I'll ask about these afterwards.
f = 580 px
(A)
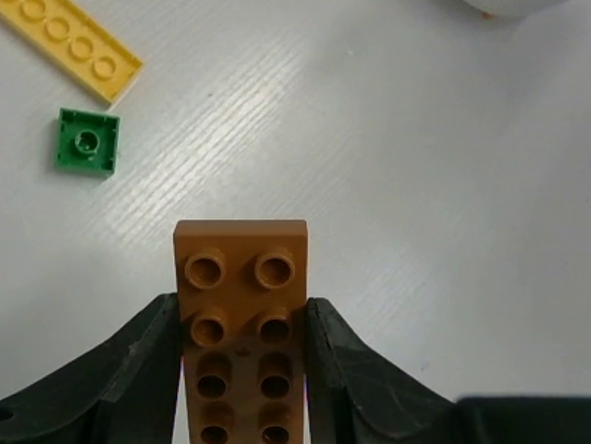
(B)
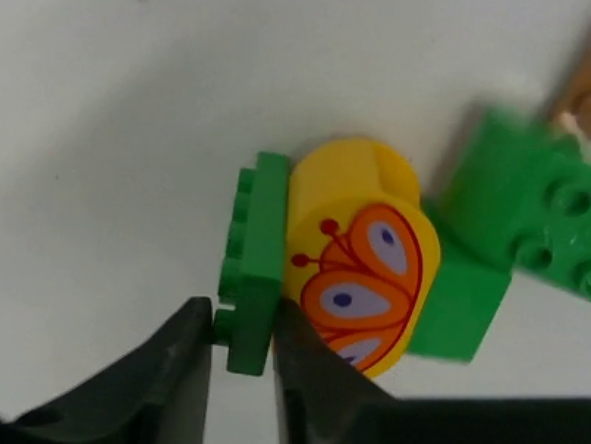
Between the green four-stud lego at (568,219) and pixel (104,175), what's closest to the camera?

The green four-stud lego at (568,219).

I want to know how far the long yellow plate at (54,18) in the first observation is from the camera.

About 31.3 cm.

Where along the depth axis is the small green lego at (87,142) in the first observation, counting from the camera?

About 31.6 cm.

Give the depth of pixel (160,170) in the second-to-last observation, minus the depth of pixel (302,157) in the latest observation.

16.1 cm.

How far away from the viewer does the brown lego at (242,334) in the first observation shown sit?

About 14.0 cm.

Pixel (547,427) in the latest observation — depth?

About 3.3 cm.

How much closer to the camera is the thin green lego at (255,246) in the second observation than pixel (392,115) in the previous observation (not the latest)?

27.5 cm.

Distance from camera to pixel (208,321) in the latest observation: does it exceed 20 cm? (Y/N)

N.

